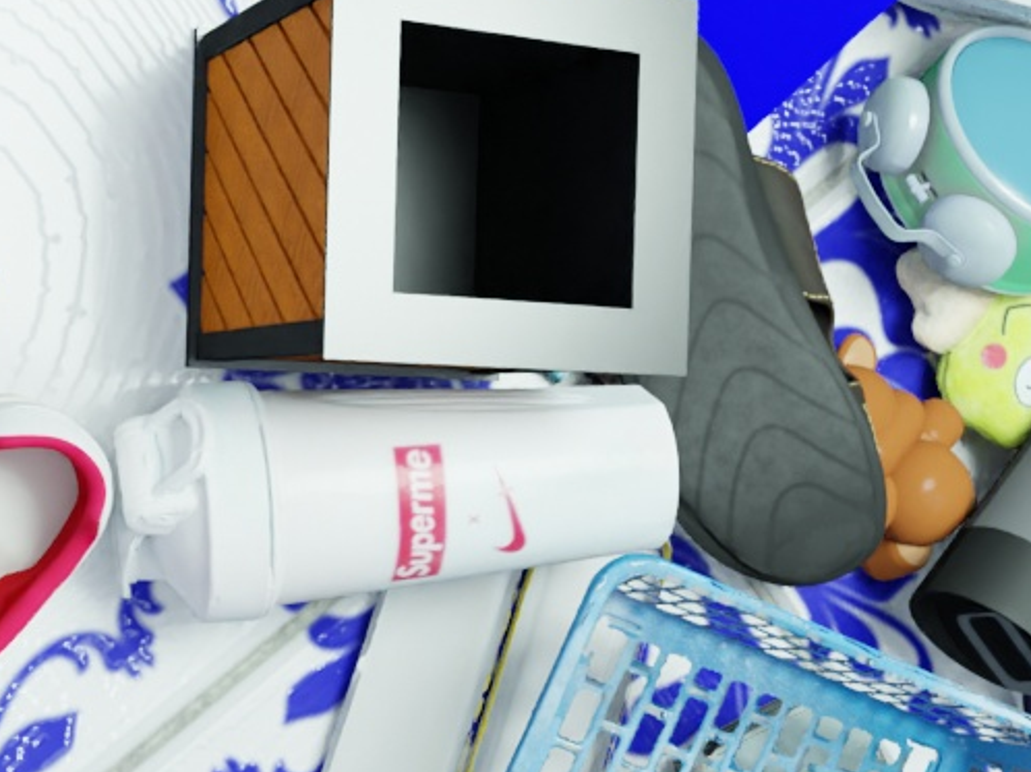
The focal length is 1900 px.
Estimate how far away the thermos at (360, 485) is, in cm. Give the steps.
Edge pixels: (118, 499), (676, 499)
Real size across the line of sight ≈ 22.6 cm
Apparent size = 676 - 118 = 558 px
Depth = focal length × real size / apparent size = 1900 × 22.6 / 558 = 77.0 cm
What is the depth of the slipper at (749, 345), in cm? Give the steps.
Edge pixels: (700, 42), (846, 574)
Real size across the line of sight ≈ 25.0 cm
Apparent size = √((846 - 700)² + (574 - 42)²) = 552 px
Depth = focal length × real size / apparent size = 1900 × 25.0 / 552 = 86.1 cm
